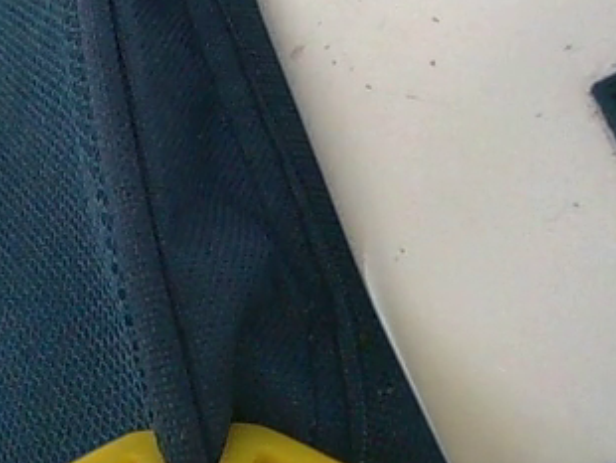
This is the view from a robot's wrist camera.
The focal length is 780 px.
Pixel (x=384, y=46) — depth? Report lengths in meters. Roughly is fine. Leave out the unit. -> 0.10
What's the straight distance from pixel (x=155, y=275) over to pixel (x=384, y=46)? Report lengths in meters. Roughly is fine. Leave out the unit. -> 0.04
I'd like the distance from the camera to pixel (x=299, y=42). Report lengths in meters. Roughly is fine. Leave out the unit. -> 0.11
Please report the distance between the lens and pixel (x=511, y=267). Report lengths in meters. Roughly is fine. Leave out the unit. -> 0.09
